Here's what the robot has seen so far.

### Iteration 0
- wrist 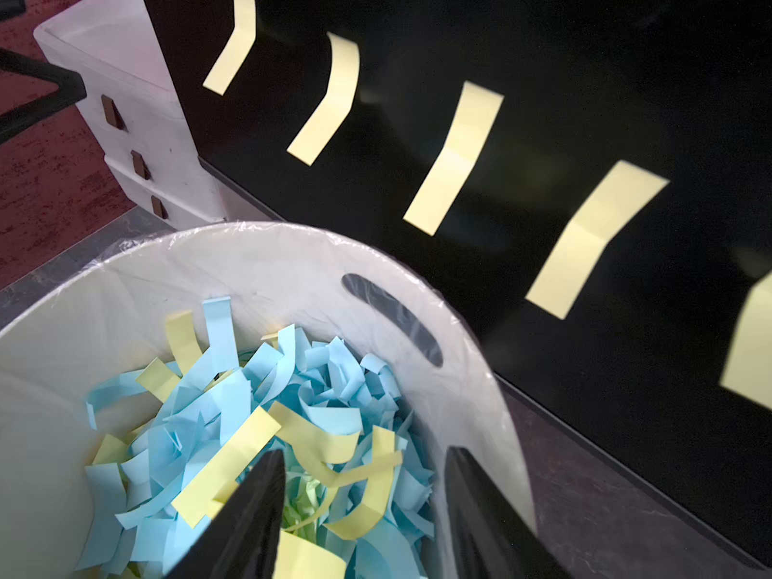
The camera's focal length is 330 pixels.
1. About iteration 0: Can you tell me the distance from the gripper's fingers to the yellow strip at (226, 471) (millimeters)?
around 148 mm

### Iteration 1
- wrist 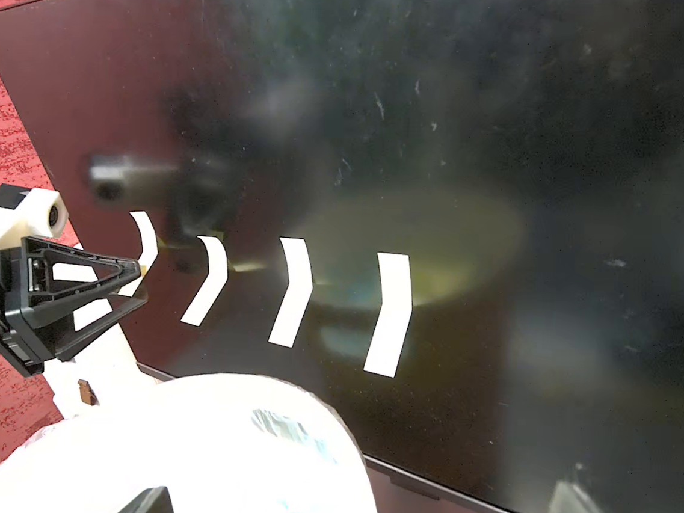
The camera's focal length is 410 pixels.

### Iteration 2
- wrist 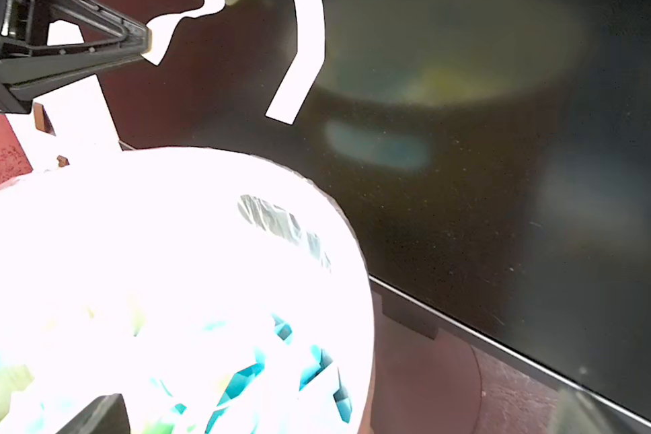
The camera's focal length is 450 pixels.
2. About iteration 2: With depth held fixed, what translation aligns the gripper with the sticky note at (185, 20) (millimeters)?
left by 113 mm and up by 26 mm

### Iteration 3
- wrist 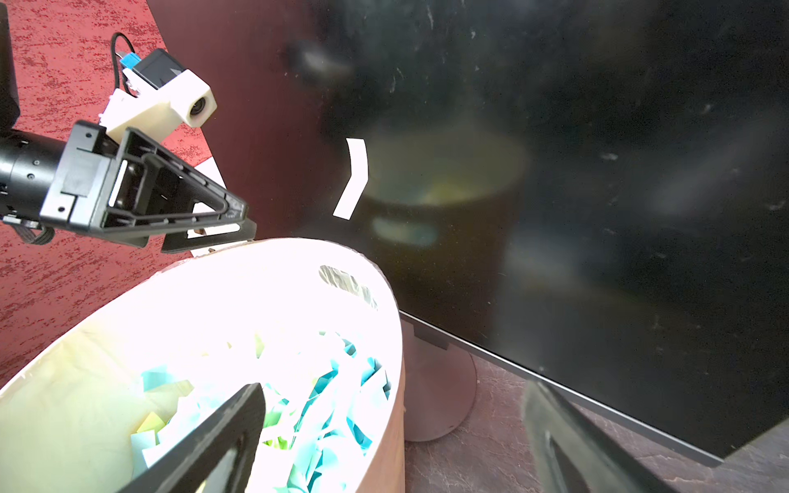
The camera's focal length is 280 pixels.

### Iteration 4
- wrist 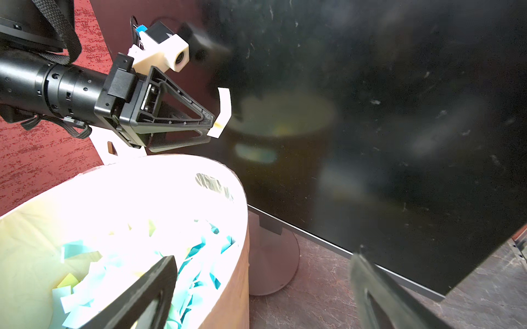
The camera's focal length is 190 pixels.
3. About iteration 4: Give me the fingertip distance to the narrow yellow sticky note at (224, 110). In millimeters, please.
around 223 mm
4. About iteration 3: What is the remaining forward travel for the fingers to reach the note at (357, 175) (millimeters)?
around 209 mm
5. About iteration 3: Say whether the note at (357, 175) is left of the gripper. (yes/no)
yes
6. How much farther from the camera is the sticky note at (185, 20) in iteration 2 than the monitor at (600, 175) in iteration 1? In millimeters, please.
162 mm
